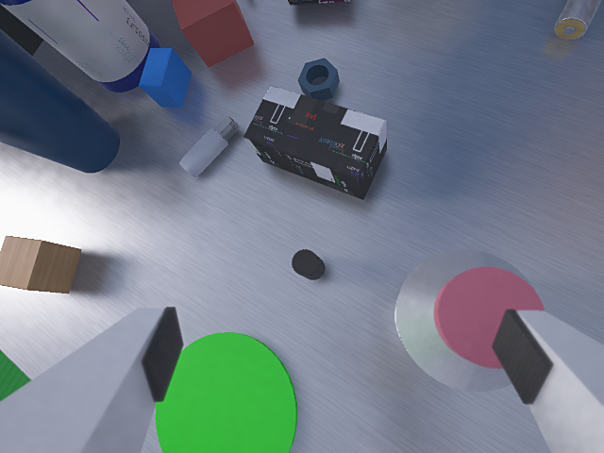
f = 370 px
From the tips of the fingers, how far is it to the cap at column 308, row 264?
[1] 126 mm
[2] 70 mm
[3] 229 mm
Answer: [1] 126 mm
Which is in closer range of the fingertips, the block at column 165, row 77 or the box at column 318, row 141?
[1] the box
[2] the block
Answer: [1] the box
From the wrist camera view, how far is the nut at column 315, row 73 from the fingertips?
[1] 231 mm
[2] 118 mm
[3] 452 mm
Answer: [1] 231 mm
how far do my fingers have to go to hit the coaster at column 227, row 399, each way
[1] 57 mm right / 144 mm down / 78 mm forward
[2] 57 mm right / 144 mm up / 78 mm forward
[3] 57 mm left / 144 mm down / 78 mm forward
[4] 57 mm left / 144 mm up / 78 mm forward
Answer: [3] 57 mm left / 144 mm down / 78 mm forward
